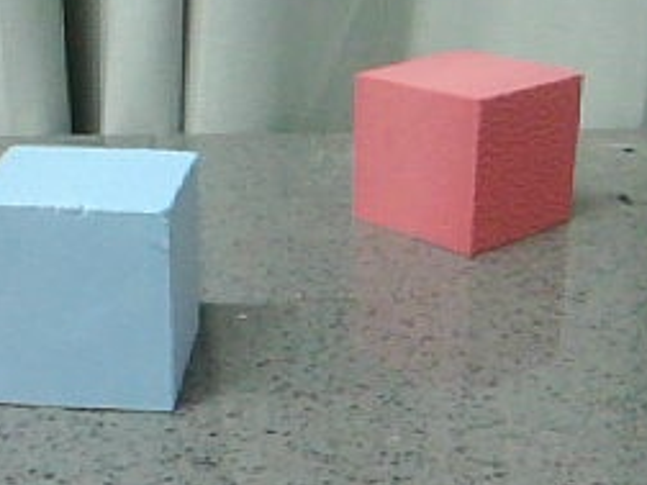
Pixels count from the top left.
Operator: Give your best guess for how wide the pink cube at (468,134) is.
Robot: Looks like 0.083 metres.
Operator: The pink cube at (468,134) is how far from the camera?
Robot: Estimated at 0.452 metres.
